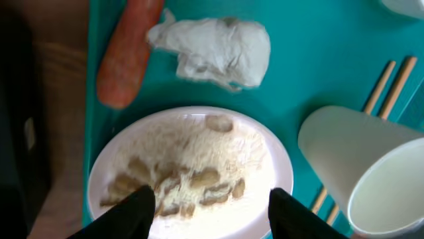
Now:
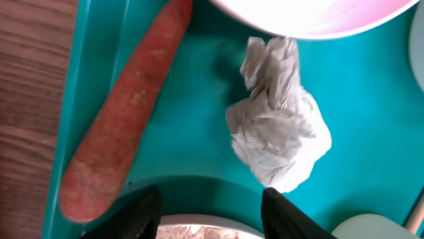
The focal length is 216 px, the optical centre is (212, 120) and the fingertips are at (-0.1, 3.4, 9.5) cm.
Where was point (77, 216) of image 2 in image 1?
[113, 101]
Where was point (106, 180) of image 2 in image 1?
[132, 74]
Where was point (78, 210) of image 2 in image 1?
[113, 97]
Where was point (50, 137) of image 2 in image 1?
[80, 49]
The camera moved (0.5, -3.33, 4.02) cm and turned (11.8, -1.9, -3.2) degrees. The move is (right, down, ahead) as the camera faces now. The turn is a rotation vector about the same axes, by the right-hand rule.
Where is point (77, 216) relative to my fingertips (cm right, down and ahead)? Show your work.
Match in image 1: (113, 101)
Lens distortion: small
Without the rotation = (113, 101) rotated by (-11.8, 1.9, 3.2) degrees = (121, 140)
Disparity in y = 140 - 216 = -76 px
Pixels from centre = 140 - 120 = 20 px
Depth = (focal length · move down - pixels from centre · move ahead) / disparity = (216 · (-3.33) - 20 · 4.02) / (-76) = (-719.28 - 80.4) / (-76) = -799.68 / (-76) = 10.5 cm
Right of the camera = (x - centre x) · depth / focal length = (77 - 212) · 10.5 / 216 = -6.6 cm
Down from the camera = (y - centre y) · depth / focal length = (216 - 120) · 10.5 / 216 = 4.7 cm
From the fingertips = (right, down, depth) - fingertips = (-6.6, 4.7, 10.5) - (-0.1, 3.4, 9.5) = (-6.5, 1.3, 1.0) cm
Between the fingers? no
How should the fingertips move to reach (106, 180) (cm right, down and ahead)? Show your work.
Match in image 1: (132, 74)
Lens distortion: small
Without the rotation = (132, 74) rotated by (-11.8, 1.9, 3.2) degrees = (143, 115)
Disparity in y = 115 - 180 = -65 px
Pixels from centre = 115 - 120 = -5 px
Depth = (focal length · move down - pixels from centre · move ahead) / disparity = (216 · (-3.33) - (-5) · 4.02) / (-65) = (-719.28 - (-20.1)) / (-65) = -699.18 / (-65) = 10.8 cm
Right of the camera = (x - centre x) · depth / focal length = (106 - 212) · 10.8 / 216 = -5.3 cm
Down from the camera = (y - centre y) · depth / focal length = (180 - 120) · 10.8 / 216 = 3.0 cm
From the fingertips = (right, down, depth) - fingertips = (-5.3, 3.0, 10.8) - (-0.1, 3.4, 9.5) = (-5.2, -0.4, 1.3) cm
Between the fingers? no
